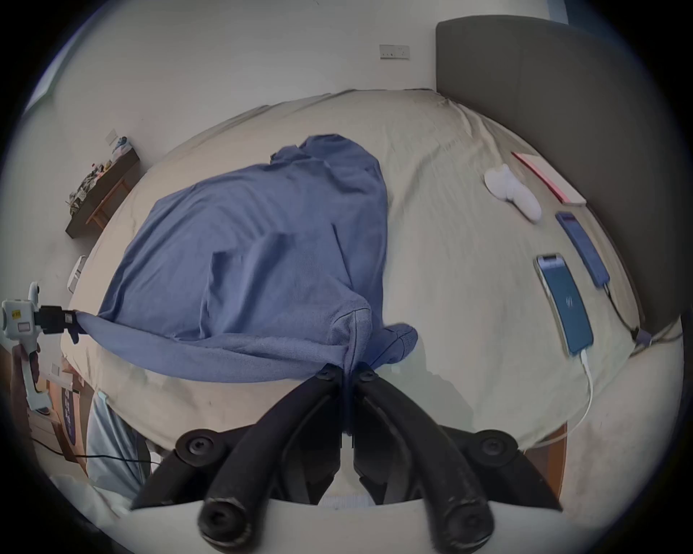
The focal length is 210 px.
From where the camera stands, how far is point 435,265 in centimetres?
22.5

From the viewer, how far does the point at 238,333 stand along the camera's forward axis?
0.193m

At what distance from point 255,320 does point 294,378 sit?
78 mm

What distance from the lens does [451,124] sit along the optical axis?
1.561ft

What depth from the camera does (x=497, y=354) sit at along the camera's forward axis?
16.3cm

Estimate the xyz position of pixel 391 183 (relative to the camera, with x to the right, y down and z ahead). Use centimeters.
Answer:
(7.5, -15.6, 31.4)

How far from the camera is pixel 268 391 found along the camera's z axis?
0.561ft

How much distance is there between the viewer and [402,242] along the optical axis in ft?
0.813

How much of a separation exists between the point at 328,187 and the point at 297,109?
75.9cm

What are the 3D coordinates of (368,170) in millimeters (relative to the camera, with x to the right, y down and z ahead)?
(37, -184, 322)

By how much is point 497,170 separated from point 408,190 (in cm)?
19.0

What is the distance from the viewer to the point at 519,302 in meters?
0.186

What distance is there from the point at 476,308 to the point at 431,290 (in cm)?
5.6

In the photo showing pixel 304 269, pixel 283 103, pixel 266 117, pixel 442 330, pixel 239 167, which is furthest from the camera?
pixel 283 103

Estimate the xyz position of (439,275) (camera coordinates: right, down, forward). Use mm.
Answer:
(106, -2, 218)

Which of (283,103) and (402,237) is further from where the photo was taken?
(283,103)

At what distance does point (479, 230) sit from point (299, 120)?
712mm

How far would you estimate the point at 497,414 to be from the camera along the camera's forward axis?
0.132 m

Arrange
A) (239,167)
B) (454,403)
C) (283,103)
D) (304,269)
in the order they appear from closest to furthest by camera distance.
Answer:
(454,403), (304,269), (239,167), (283,103)

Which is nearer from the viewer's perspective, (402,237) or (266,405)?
(266,405)

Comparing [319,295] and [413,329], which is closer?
[413,329]

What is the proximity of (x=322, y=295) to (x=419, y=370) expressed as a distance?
0.122 metres

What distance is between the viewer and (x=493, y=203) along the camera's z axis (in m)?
0.275
